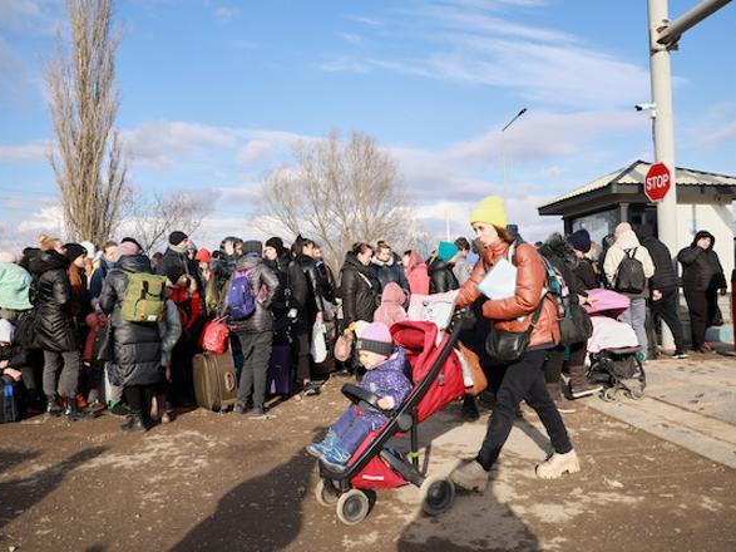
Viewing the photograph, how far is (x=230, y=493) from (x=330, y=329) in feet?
15.0

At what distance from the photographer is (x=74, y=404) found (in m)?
6.82

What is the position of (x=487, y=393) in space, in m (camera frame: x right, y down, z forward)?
(1.32, 1.30, 6.80)

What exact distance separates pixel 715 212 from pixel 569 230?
417 centimetres

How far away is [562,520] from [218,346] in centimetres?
436

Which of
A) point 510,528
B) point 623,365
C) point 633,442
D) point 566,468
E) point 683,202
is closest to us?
point 510,528

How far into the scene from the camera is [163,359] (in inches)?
249

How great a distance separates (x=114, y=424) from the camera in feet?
21.5

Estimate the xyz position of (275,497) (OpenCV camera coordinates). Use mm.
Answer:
(-648, 1544, 4246)

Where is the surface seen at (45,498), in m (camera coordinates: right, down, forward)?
(-2.35, 1.62, 4.41)

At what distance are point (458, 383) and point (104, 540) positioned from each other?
2484 millimetres

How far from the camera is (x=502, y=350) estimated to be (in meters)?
4.25

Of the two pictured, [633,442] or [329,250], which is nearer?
[633,442]

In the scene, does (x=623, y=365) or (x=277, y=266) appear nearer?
(x=623, y=365)

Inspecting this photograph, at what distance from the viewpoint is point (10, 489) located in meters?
4.63

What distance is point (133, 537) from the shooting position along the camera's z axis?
3.70 m

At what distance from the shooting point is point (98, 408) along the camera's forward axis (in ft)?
23.7

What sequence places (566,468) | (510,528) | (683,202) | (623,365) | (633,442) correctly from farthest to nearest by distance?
(683,202) → (623,365) → (633,442) → (566,468) → (510,528)

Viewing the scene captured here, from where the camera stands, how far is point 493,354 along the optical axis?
4303 millimetres

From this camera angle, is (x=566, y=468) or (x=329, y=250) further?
(x=329, y=250)

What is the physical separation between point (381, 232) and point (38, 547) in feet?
122

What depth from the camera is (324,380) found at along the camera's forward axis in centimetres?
868

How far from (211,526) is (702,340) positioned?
842 cm
